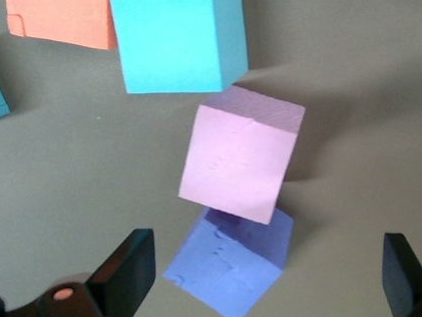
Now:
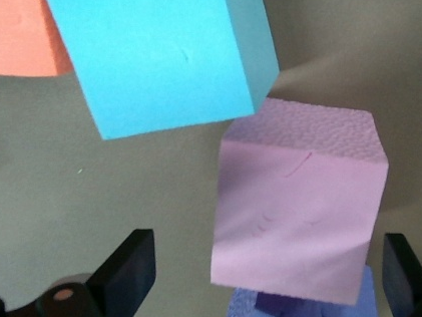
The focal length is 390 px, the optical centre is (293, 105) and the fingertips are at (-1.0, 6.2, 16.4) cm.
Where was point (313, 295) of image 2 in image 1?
[242, 214]
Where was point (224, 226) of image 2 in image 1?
[192, 159]
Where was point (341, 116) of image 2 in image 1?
[283, 106]
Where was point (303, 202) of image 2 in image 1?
[243, 151]
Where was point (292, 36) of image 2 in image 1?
[259, 48]
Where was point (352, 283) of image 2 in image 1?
[267, 209]
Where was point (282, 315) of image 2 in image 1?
[221, 227]
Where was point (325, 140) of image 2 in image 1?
[264, 116]
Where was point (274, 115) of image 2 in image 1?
[238, 97]
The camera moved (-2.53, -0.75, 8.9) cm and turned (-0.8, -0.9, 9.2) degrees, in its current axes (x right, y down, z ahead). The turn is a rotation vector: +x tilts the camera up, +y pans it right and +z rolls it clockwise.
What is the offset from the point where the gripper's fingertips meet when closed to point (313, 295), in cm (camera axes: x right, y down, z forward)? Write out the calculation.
Same point in image 1: (242, 214)
Lens distortion: small
Without the rotation = (242, 214) rotated by (0.8, 0.9, -9.2) degrees = (266, 214)
Shift in y = 214 - 295 = -81 px
Pixels from centre = 214 - 105 = 109 px
Depth = (focal length * move down - pixels from centre * move ahead) / shift = (390 * (-0.75) - 109 * 8.9) / (-81) = (-292.5 - 970.1) / (-81) = -1262.6 / (-81) = 15.6 cm
Right of the camera = (x - centre x) * depth / focal length = (313 - 293) * 15.6 / 390 = 0.8 cm
Down from the camera = (y - centre y) * depth / focal length = (295 - 105) * 15.6 / 390 = 7.6 cm
From the fingertips = (right, down, depth) - fingertips = (0.8, 7.6, 15.6) - (-1.0, 6.2, 16.4) = (1.8, 1.4, -0.8) cm
Between the fingers? maybe
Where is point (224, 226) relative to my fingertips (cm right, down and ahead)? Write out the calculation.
Same point in image 1: (192, 159)
Lens distortion: small
Without the rotation = (192, 159) rotated by (0.8, 0.9, -9.2) degrees = (208, 168)
Shift in y = 168 - 226 = -58 px
Pixels from centre = 168 - 105 = 63 px
Depth = (focal length * move down - pixels from centre * move ahead) / shift = (390 * (-0.75) - 63 * 8.9) / (-58) = (-292.5 - 560.7) / (-58) = -853.2 / (-58) = 14.7 cm
Right of the camera = (x - centre x) * depth / focal length = (224 - 293) * 14.7 / 390 = -2.6 cm
Down from the camera = (y - centre y) * depth / focal length = (226 - 105) * 14.7 / 390 = 4.6 cm
From the fingertips = (right, down, depth) - fingertips = (-2.6, 4.6, 14.7) - (-1.0, 6.2, 16.4) = (-1.6, -1.6, -1.7) cm
Between the fingers? no
